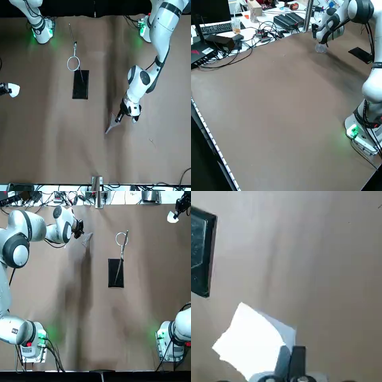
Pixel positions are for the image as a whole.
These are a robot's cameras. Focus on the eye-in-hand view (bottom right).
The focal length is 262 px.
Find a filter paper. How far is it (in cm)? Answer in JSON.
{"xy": [254, 339], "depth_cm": 17.5}
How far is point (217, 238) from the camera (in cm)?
55.8
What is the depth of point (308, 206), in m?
0.452
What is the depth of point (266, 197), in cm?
47.9
